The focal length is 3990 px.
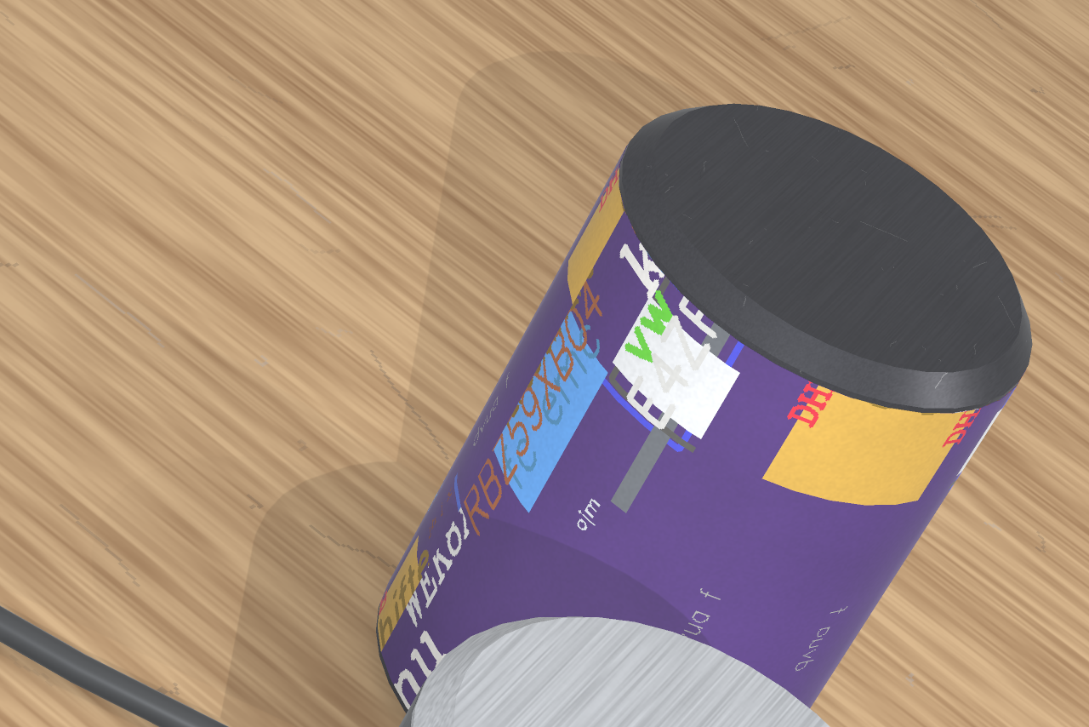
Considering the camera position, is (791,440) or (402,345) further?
(402,345)

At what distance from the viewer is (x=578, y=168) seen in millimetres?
845

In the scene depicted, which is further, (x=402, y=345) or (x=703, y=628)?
(x=402, y=345)

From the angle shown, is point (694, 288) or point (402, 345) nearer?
point (694, 288)

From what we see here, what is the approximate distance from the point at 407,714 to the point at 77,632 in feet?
0.515

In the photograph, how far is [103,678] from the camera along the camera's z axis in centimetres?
65.0

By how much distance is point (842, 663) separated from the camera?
0.749 metres

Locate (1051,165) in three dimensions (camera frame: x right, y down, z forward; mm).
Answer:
(119, -46, 937)

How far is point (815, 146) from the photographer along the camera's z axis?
662 millimetres

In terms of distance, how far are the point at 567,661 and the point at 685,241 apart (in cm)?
11.3

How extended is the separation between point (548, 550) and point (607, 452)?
2.2 cm

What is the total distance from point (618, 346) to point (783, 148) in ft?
0.166

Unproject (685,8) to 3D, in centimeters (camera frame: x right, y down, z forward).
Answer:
(3.2, -8.2, 91.9)

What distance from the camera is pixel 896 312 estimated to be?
63.2 cm

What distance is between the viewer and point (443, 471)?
0.742 meters

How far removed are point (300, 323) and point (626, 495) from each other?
140 millimetres

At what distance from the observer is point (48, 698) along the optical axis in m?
0.648

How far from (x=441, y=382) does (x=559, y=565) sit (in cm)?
12.2

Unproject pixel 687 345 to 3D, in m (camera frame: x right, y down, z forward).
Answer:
(0.022, -0.003, 0.621)

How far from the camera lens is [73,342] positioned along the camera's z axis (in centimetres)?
72.4

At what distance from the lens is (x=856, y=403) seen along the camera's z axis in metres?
0.618

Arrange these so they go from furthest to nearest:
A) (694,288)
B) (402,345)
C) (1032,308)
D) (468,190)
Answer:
(1032,308), (468,190), (402,345), (694,288)

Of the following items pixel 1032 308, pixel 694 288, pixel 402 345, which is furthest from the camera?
pixel 1032 308
